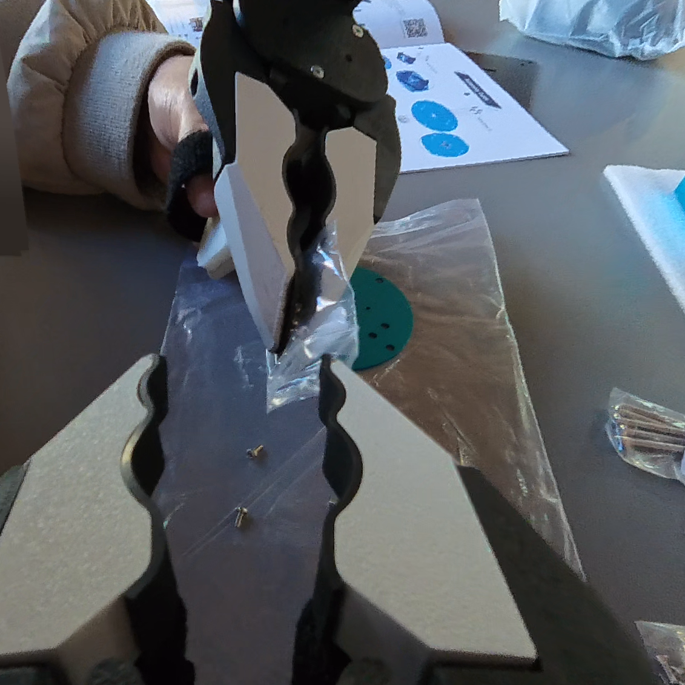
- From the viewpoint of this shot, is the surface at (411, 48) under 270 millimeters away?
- Nope.
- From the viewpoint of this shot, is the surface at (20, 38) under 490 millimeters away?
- Yep.
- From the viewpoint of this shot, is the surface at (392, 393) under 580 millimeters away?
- Yep.
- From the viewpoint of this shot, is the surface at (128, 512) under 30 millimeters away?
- Nope.
